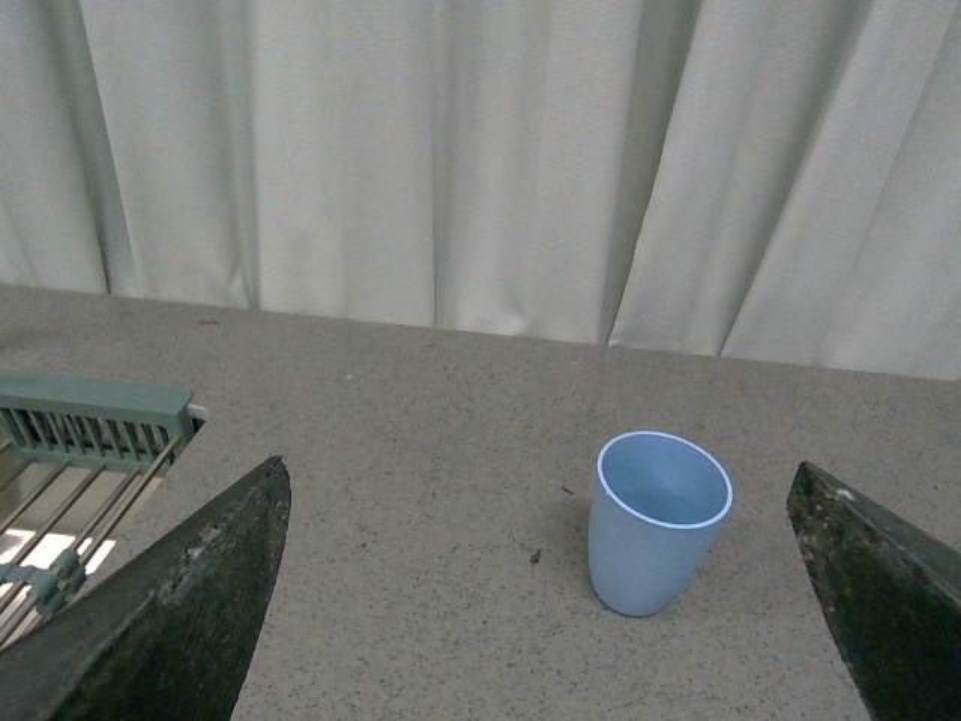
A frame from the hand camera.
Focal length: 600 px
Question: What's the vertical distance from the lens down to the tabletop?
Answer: Around 34.3 cm.

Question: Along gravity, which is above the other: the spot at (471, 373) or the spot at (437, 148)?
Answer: The spot at (437, 148).

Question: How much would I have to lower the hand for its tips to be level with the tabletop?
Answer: Around 26.9 cm.

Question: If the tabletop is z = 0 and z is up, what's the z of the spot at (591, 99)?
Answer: Around 25.5 cm.

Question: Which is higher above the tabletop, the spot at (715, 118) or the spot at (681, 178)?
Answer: The spot at (715, 118).

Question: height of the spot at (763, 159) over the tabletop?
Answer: Around 21.5 cm.

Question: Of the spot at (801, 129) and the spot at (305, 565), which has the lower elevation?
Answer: The spot at (305, 565).

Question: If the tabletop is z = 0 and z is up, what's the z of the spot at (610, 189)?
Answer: Around 17.5 cm.

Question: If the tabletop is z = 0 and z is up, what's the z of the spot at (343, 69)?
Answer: Around 26.3 cm.

